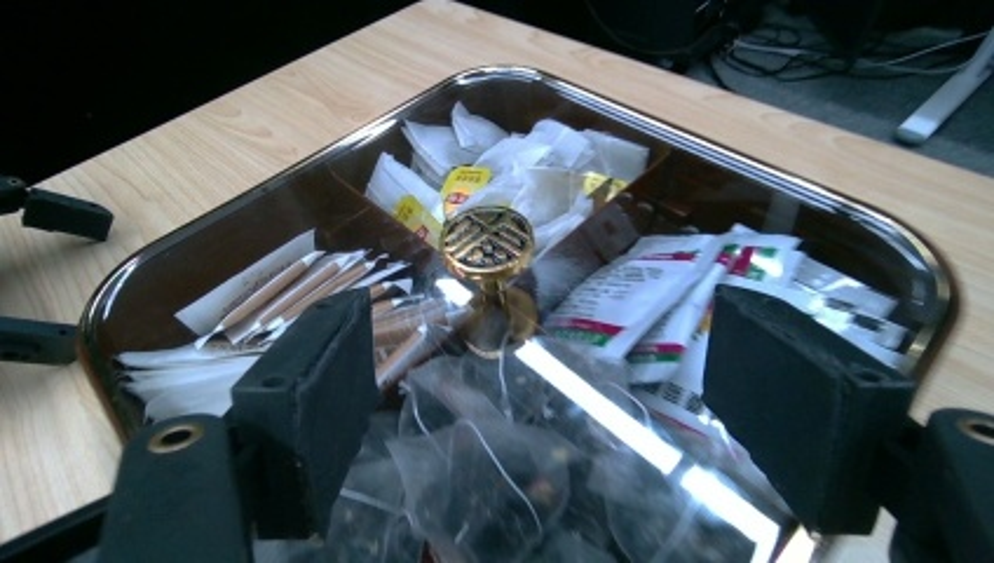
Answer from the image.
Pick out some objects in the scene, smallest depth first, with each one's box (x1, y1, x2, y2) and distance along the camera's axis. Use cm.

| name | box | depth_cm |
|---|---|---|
| clear plastic packet | [588, 450, 781, 563] | 13.9 |
| clear plastic packet | [321, 457, 422, 563] | 15.4 |
| clear plastic packet | [387, 420, 574, 563] | 15.5 |
| clear plastic packet | [539, 338, 649, 455] | 16.7 |
| clear plastic packet | [399, 357, 504, 436] | 17.0 |
| clear plastic packet | [544, 235, 720, 357] | 20.5 |
| white paper packet | [176, 230, 316, 335] | 21.9 |
| white tea bag | [581, 129, 649, 183] | 26.4 |

